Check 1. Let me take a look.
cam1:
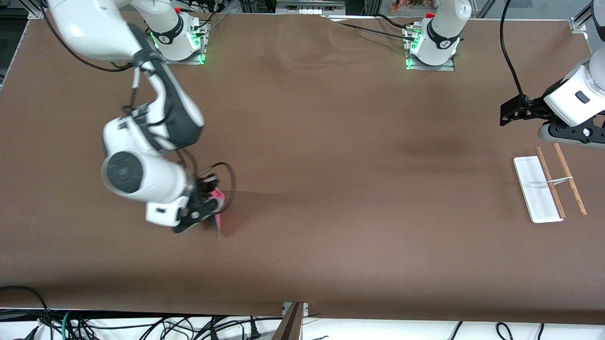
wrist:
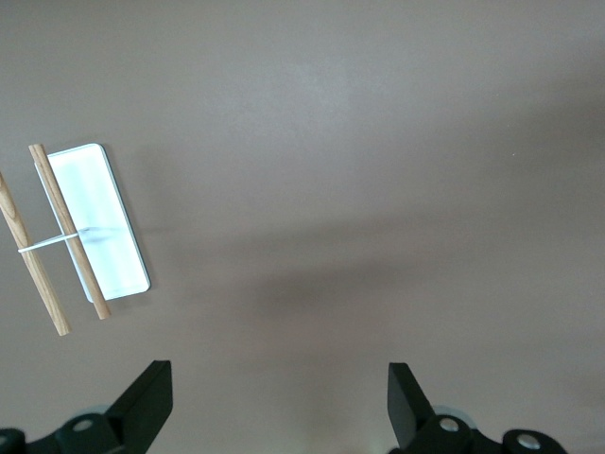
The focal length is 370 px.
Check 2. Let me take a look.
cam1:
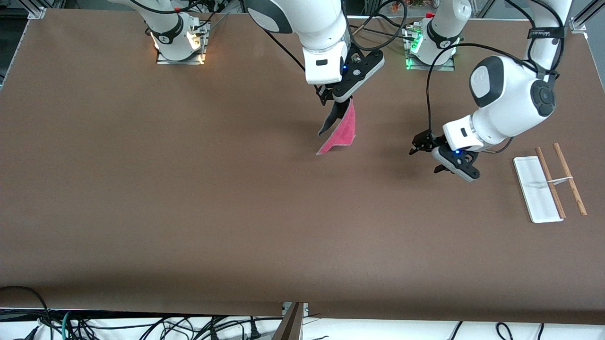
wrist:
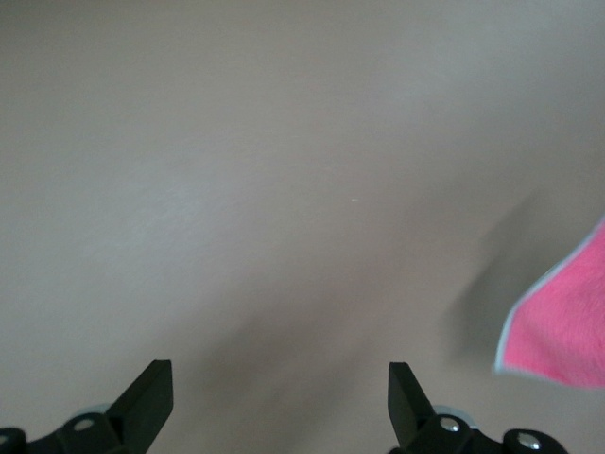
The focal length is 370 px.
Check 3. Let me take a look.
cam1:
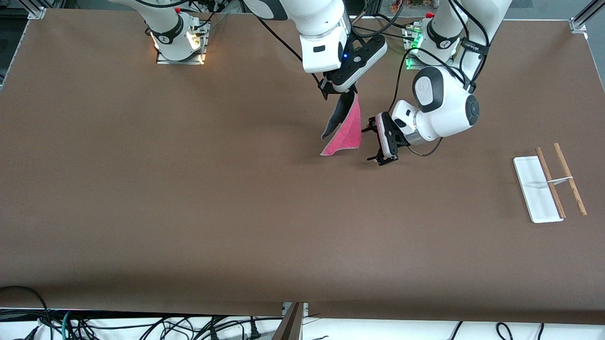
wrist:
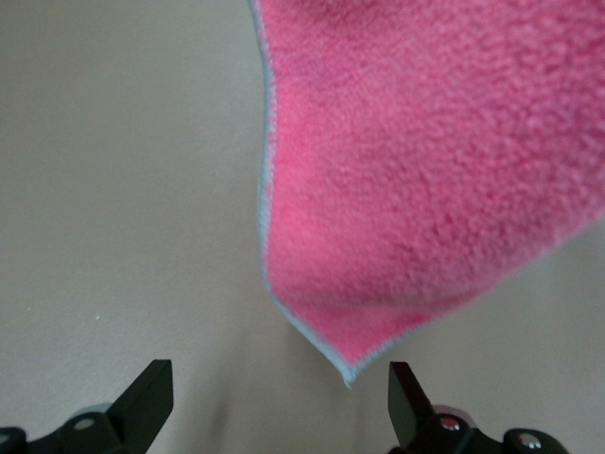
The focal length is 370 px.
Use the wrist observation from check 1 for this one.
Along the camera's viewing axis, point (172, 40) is 49.9 centimetres out.
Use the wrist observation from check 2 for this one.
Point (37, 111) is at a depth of 29.8 centimetres.
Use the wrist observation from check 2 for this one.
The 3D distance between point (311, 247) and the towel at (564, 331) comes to 21.2 centimetres.
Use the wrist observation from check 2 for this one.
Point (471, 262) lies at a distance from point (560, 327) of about 14.7 centimetres.
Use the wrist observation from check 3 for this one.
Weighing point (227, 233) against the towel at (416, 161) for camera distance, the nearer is the towel at (416, 161).
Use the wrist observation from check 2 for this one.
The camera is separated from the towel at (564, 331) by 26.4 centimetres.
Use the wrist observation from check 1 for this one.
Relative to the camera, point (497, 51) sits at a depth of 49.7 centimetres.
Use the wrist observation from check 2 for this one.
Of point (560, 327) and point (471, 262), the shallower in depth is point (560, 327).
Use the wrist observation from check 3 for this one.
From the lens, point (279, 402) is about 25.2 centimetres away.
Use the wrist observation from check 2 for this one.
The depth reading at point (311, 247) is 35.6 centimetres.
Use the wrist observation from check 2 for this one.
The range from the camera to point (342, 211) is 36.8 centimetres.
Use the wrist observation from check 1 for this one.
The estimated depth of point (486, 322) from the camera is 59.5 centimetres.
